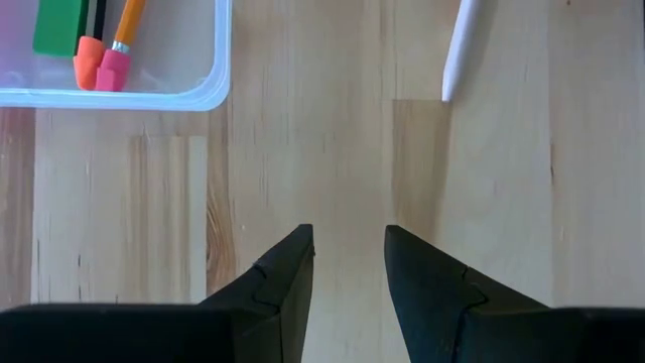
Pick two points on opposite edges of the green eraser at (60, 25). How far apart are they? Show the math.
Real size ≈ 2.1 cm
Endpoints: (37, 22), (84, 30)
Size in pixels = √((84 - 37)² + (30 - 22)²) = 48 px
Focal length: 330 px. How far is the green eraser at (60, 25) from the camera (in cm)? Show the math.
Depth = focal length × real size / size in pixels = 330 × 2.1 / 48 = 14.4 cm
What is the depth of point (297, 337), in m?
0.08
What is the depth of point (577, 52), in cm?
17.0
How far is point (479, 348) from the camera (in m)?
0.06
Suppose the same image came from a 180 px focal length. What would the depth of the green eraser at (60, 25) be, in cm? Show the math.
Depth = focal length × real size / size in pixels = 180 × 2.1 / 48 = 7.9 cm
